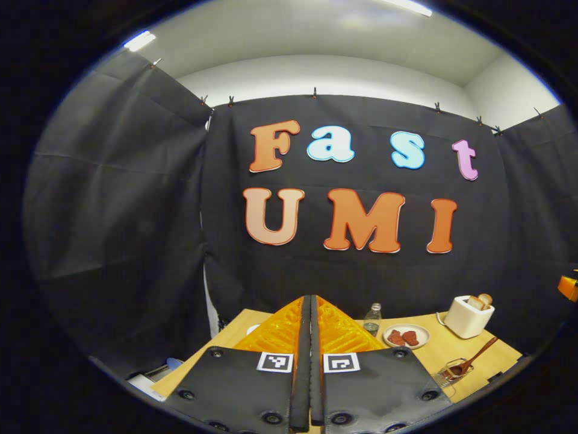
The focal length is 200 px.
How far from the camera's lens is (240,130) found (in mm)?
982

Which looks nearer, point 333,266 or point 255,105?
point 333,266

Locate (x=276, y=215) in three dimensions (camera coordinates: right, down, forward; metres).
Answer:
(-0.060, -0.008, 0.927)

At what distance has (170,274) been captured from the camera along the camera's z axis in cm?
75.8

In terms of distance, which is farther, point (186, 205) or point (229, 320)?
point (229, 320)

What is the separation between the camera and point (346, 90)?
2.997ft

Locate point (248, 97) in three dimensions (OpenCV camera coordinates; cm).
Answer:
(-28.8, -87.1, 101.0)

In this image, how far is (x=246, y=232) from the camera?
0.98 meters

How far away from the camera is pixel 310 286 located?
2.886 ft

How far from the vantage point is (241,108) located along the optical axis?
0.99 m

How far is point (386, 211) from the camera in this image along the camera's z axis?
791 mm

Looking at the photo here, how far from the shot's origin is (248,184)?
3.180 ft

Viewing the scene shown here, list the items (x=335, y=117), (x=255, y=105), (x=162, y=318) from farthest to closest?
(x=255, y=105) > (x=335, y=117) > (x=162, y=318)

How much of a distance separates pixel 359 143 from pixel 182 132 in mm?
940

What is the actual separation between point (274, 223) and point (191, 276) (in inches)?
21.66

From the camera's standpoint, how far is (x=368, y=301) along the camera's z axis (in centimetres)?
80.0

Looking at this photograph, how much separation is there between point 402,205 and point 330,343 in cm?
86.8

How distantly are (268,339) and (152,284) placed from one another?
33.63 inches

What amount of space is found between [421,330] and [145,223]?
1.26 metres

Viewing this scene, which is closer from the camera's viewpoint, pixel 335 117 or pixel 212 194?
pixel 335 117

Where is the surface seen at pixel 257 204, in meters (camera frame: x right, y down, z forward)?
(-0.159, -0.073, 0.954)

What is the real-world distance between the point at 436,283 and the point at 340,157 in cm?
88.0

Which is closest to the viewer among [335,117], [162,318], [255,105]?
[162,318]
